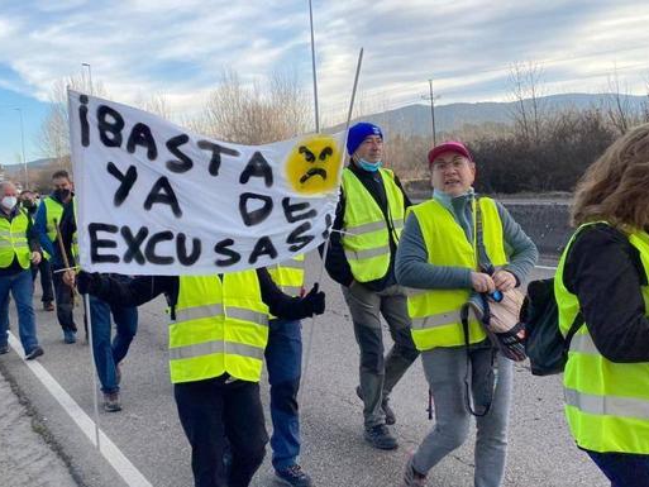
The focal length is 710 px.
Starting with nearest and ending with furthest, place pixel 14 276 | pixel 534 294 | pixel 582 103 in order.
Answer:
pixel 534 294
pixel 14 276
pixel 582 103

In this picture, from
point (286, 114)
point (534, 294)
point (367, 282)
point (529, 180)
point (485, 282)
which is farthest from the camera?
point (286, 114)

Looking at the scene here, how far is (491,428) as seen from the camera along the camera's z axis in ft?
11.3

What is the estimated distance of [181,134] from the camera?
3513 mm

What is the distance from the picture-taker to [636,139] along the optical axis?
226 cm

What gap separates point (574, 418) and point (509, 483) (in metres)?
1.77

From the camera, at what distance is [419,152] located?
46309 mm

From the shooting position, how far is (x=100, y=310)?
19.4 feet

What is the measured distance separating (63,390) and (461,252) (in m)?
4.26

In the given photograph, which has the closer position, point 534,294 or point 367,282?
point 534,294

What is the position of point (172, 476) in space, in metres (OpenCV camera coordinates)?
(-0.92, 1.41, 4.28)

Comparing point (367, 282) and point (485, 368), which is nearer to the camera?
point (485, 368)

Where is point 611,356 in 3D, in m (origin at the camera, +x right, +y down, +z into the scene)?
(0.84, 0.33, 2.12)

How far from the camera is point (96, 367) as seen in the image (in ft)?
19.6

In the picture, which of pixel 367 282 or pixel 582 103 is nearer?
pixel 367 282

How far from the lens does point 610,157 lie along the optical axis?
90.8 inches

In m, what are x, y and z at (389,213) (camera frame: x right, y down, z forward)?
(0.41, -0.19, 4.53)

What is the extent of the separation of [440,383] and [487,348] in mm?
283

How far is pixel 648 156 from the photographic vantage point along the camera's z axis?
222cm

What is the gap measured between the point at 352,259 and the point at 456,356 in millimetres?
1203

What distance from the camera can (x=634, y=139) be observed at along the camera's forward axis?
227 cm

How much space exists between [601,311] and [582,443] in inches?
18.2

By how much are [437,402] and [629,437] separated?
139 cm
